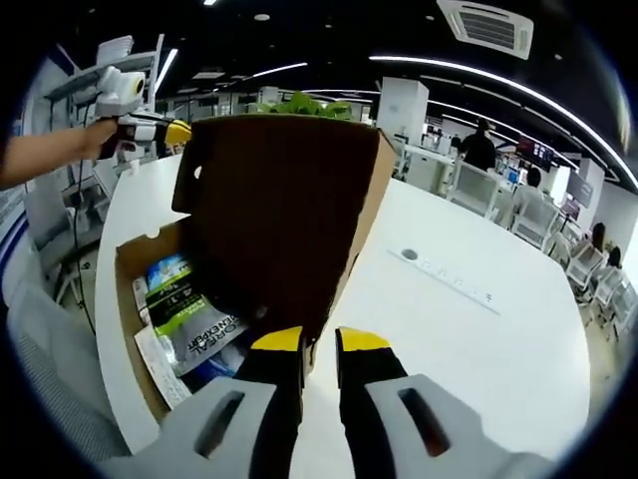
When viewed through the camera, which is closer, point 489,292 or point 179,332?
point 179,332

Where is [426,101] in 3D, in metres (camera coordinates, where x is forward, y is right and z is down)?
(4.487, 2.985, -3.799)

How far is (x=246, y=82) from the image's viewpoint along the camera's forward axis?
5289mm

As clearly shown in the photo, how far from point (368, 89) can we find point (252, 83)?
3.755 meters

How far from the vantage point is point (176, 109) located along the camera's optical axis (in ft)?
15.173

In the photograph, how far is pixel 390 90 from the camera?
14.680ft

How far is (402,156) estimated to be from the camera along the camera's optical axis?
2.883 m

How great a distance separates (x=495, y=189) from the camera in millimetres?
1294

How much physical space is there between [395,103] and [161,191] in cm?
579.6

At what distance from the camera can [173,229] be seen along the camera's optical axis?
291 mm

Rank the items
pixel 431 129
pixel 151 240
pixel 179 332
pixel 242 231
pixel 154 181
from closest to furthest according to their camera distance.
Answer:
pixel 179 332 → pixel 242 231 → pixel 151 240 → pixel 154 181 → pixel 431 129

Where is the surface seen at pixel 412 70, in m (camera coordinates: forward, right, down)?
(3.531, 2.216, -3.994)

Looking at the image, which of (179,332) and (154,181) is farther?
(154,181)

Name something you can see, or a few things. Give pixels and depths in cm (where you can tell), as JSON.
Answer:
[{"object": "brown cardboard shoe box", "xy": [130, 299]}, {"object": "socket strip", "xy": [444, 274], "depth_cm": 38.5}, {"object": "white table", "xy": [478, 338], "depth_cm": 24.5}, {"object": "grey chair", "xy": [40, 338]}]

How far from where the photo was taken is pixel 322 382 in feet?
0.660

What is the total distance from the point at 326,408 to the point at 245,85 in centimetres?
773.4

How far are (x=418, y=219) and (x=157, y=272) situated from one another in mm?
675

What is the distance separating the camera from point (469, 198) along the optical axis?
1562 millimetres
